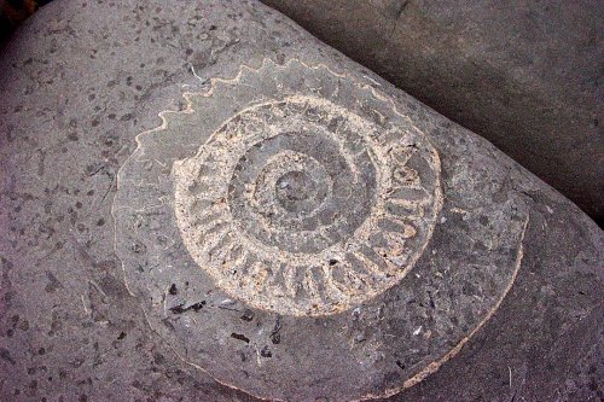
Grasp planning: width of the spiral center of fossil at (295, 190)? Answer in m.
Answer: 0.019 m
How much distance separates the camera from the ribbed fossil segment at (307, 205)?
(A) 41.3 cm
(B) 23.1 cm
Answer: A
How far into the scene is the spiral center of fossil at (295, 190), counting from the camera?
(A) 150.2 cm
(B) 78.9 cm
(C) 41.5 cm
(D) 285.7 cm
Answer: C
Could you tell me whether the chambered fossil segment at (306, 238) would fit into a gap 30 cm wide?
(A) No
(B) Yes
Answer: B
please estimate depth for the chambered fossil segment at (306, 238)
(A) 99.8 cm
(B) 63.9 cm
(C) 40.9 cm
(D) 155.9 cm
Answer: C
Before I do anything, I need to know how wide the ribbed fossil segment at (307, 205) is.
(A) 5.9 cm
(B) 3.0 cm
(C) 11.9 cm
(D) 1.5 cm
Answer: C
